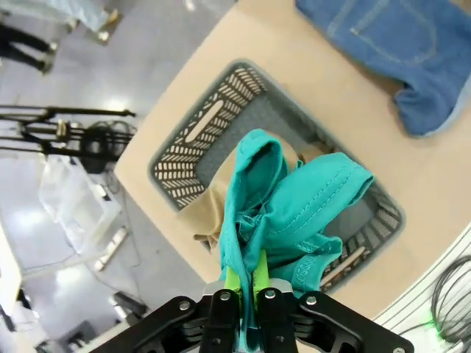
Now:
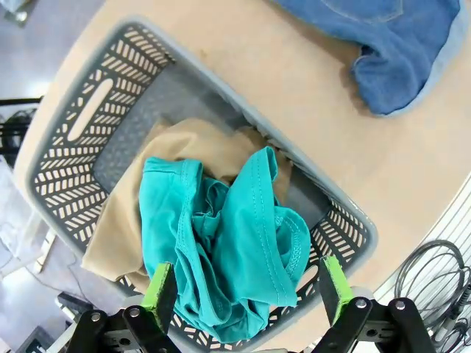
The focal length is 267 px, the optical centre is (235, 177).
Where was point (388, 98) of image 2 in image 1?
[422, 122]
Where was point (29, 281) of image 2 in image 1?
[86, 277]
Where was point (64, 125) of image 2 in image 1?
[186, 129]
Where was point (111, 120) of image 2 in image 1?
[216, 131]
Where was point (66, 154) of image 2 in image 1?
[181, 152]
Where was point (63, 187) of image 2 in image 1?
[174, 177]
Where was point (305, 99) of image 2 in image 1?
[361, 123]
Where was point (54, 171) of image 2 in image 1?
[169, 164]
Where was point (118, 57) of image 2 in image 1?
[229, 85]
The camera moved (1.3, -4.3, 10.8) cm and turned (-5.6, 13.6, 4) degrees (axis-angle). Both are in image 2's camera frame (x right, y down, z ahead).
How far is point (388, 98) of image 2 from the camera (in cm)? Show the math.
In image 1: (422, 122)
Lens distortion: too large to triangulate
Depth by eye ≈ 26.4 cm
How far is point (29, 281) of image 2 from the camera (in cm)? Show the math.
In image 1: (86, 277)
Lens distortion: too large to triangulate
Depth by eye ≈ 152.6 cm
